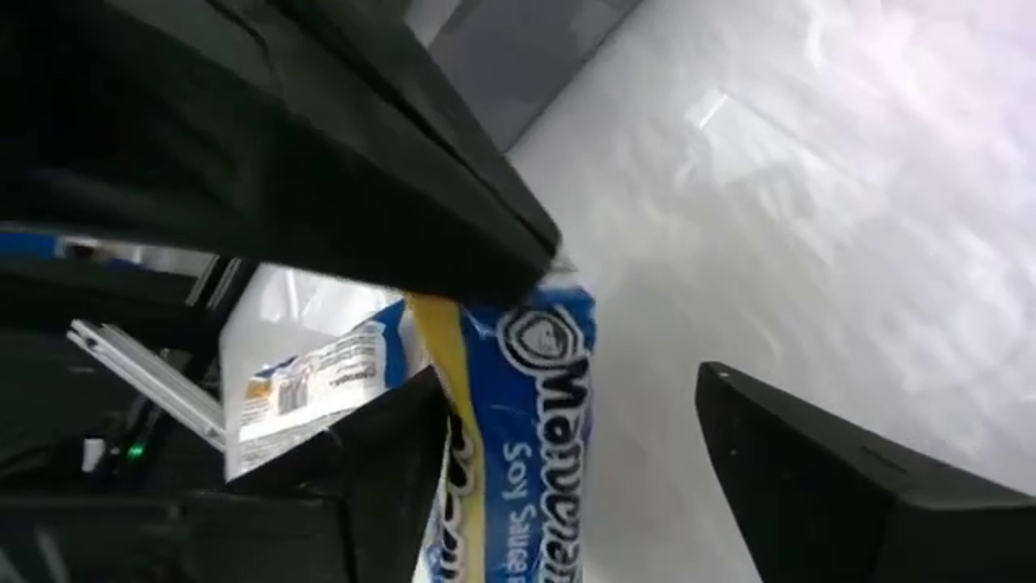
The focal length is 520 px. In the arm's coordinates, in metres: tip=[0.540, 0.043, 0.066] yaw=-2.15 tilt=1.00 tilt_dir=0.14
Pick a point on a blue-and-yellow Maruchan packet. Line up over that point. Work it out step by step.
Blue-and-yellow Maruchan packet: at (509, 357)
Where the gripper would land: (707, 406)
Offset right in the picture: about 0.013 m (measured parallel to the ground, though from here the point appears left of the landing spot)
Offset up in the picture: about 0.000 m
Picture right, in the arm's axes = (cos(yaw), sin(yaw)) = (cos(-2.15), sin(-2.15)) = (-0.547, -0.837)
Picture up, in the arm's axes = (-sin(yaw), cos(yaw)) = (0.837, -0.547)
Move = offset right * picture right + offset up * picture up = 0.013 * (-0.547, -0.837) + 0.000 * (0.837, -0.547) = (-0.007, -0.011) m
New position = tip + move = (0.540, 0.043) + (-0.007, -0.011) = (0.533, 0.032) m
Length of the move = sqrt((-0.007)^2 + (-0.011)^2) = 0.013 m
Already lined up (within 0.02 m)? 0.013 < 0.02, so yes
